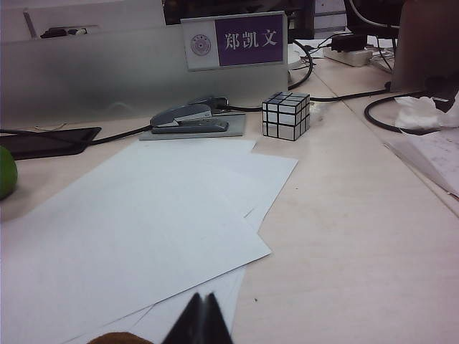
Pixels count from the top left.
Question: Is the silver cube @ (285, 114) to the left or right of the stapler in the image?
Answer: right

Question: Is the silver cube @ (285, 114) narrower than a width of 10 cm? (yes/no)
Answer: yes

